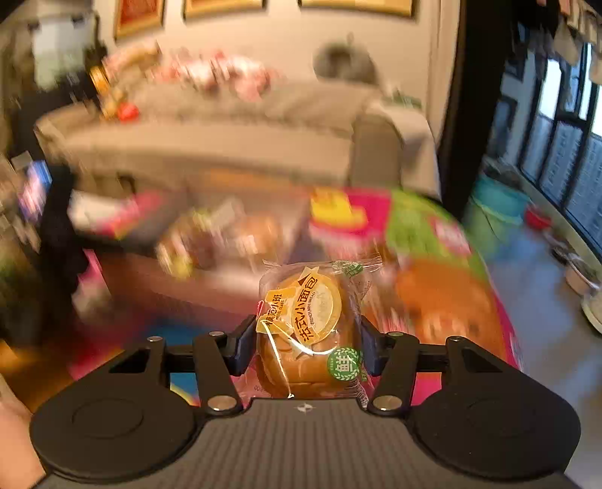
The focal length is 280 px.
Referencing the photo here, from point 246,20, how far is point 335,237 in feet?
5.842

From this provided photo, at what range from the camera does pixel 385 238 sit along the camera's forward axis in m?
0.422

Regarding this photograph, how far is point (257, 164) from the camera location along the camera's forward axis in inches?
37.45

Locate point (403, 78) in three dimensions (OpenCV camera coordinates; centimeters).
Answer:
(55.2, -98.3, 128.1)

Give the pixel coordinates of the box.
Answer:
(211, 274)

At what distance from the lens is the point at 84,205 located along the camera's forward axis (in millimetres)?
676

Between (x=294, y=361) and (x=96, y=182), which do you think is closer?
(x=294, y=361)

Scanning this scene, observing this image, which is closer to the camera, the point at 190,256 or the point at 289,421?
the point at 289,421

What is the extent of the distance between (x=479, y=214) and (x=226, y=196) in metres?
1.354

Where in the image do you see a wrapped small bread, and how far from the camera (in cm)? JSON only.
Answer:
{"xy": [309, 324], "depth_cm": 11.1}

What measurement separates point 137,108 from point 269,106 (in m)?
0.947

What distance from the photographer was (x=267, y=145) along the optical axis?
1068 millimetres

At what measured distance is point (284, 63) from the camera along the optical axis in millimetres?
1427

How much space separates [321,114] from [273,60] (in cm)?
55.1

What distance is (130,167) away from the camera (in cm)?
114.8

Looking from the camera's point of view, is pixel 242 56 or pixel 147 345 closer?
pixel 147 345

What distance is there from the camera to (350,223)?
45.7 cm

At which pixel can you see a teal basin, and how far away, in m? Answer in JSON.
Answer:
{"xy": [500, 203], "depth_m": 1.148}

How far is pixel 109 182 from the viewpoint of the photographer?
4.109ft

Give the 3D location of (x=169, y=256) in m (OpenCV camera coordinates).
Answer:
(-0.161, 0.003, 0.307)
